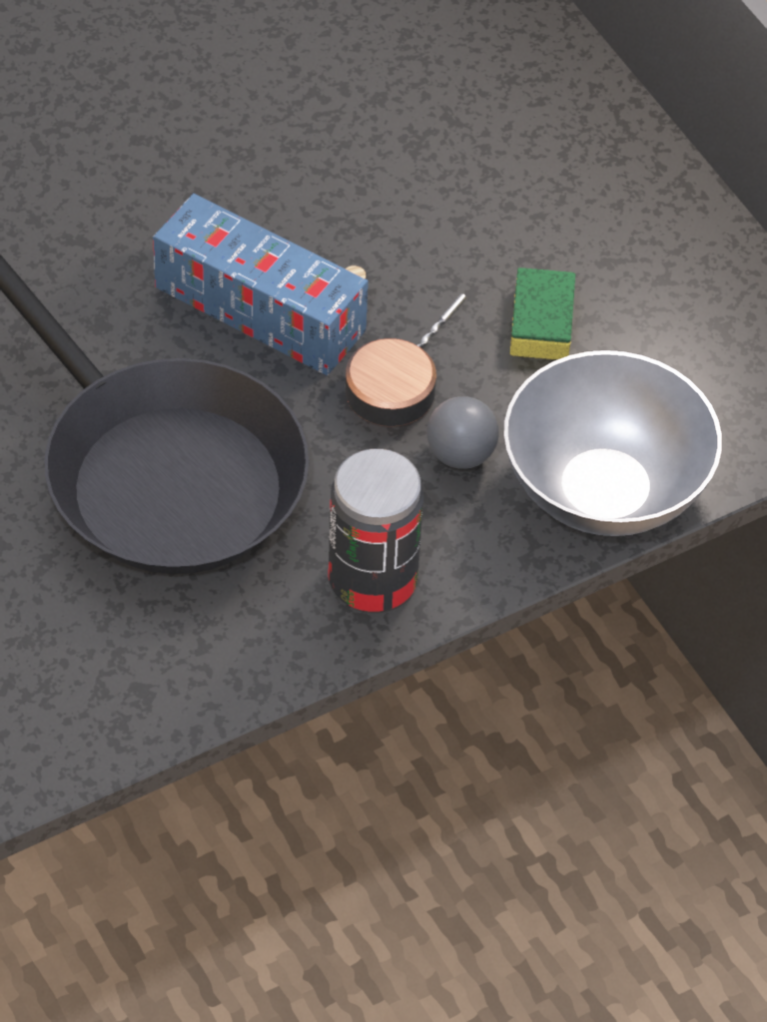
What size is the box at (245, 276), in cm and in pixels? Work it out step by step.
Actual span ≈ 21.7 cm
Endpoints: (156, 231), (361, 335)
Span in pixels = √((361 - 156)² + (335 - 231)²) = 230 px
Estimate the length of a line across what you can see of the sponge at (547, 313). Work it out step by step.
Actual span ≈ 5.5 cm
Endpoints: (513, 311), (571, 316)
Span in pixels = √((571 - 513)² + (316 - 311)²) = 58 px
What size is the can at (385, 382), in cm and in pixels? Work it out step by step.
Actual span ≈ 8.4 cm
Endpoints: (346, 382), (435, 382)
Span in pixels = 435 - 346 = 89 px
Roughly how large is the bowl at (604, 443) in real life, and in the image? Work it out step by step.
Actual span ≈ 19.4 cm
Endpoints: (506, 443), (720, 443)
Span in pixels = 720 - 506 = 214 px
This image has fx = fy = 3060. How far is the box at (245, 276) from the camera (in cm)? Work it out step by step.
Depth = focal length × actual span / span in pixels = 3060 × 21.7 / 230 = 288.7 cm
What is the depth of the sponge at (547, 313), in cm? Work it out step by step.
Depth = focal length × actual span / span in pixels = 3060 × 5.5 / 58 = 290.2 cm
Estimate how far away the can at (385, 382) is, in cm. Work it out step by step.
Depth = focal length × actual span / span in pixels = 3060 × 8.4 / 89 = 288.8 cm
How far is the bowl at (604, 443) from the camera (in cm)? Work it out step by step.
Depth = focal length × actual span / span in pixels = 3060 × 19.4 / 214 = 277.4 cm
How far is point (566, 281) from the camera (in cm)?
294.5
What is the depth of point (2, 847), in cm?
259.7
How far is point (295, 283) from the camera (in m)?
2.877
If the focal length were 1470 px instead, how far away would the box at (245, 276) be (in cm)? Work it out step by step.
Depth = focal length × actual span / span in pixels = 1470 × 21.7 / 230 = 138.7 cm
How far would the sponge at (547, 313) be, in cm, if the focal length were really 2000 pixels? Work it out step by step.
Depth = focal length × actual span / span in pixels = 2000 × 5.5 / 58 = 189.7 cm
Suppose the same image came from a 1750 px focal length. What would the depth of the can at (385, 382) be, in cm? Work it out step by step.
Depth = focal length × actual span / span in pixels = 1750 × 8.4 / 89 = 165.2 cm
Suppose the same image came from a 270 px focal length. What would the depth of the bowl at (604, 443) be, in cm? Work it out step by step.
Depth = focal length × actual span / span in pixels = 270 × 19.4 / 214 = 24.5 cm
